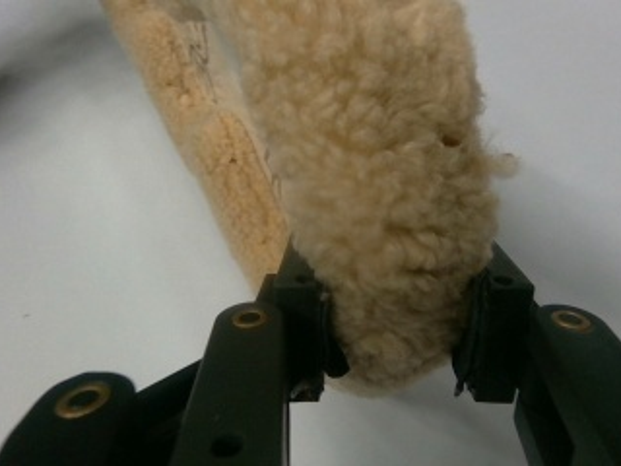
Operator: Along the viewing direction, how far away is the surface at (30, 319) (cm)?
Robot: 19.4 cm
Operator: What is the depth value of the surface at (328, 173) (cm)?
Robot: 7.7 cm
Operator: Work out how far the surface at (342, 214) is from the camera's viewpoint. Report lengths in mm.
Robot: 78 mm
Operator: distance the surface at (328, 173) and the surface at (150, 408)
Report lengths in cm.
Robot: 4.8 cm
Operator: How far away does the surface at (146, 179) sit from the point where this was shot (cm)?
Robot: 21.8 cm
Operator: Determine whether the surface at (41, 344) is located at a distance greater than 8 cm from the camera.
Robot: yes
